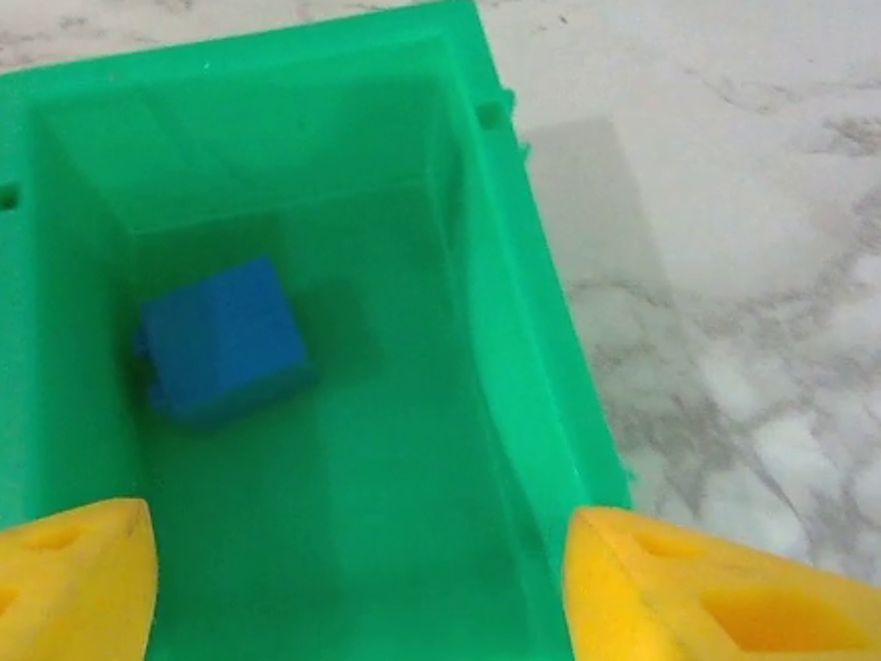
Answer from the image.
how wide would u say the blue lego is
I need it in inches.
1.5 in wide.

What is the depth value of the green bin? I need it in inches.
Its depth is about 8.6 in.

